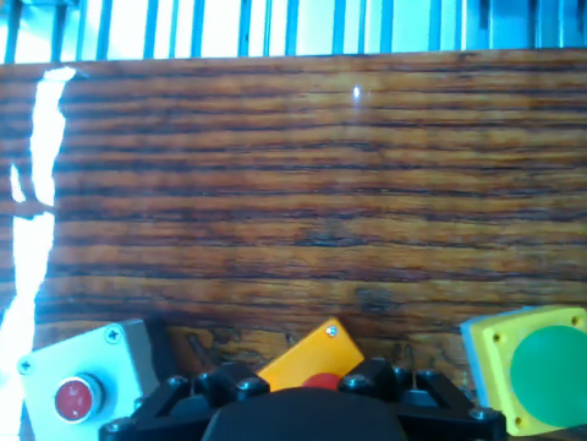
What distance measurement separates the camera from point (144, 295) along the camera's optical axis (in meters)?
0.448

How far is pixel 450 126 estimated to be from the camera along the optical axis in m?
0.446

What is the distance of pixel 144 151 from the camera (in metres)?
0.462

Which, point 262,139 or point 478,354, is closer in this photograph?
point 478,354

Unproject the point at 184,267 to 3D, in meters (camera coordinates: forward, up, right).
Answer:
(0.448, -0.038, -0.088)

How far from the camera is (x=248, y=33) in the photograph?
47.0cm

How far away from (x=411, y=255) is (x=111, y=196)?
0.248m

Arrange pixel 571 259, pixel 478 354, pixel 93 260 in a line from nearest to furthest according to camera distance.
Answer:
pixel 478 354
pixel 571 259
pixel 93 260

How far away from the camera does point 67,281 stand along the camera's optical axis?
0.454 m

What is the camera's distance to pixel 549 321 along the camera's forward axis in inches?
14.11

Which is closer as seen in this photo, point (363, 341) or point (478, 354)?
point (478, 354)

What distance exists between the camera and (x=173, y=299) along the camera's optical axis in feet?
1.462

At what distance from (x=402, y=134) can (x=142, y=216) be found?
0.731ft

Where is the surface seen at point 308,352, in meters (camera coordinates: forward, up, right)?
(0.369, -0.088, 0.010)

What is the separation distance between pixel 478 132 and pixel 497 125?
16 mm

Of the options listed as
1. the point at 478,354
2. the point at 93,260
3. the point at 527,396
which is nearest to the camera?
the point at 527,396

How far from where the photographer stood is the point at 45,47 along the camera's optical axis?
48.0 cm

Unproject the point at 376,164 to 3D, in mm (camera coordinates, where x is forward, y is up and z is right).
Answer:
(446, 45, 67)

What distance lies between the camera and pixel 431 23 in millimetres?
458

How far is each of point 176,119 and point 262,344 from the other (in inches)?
7.77

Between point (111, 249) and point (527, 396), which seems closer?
point (527, 396)

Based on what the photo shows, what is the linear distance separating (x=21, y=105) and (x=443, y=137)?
353mm

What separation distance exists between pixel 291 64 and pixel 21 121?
0.231 meters
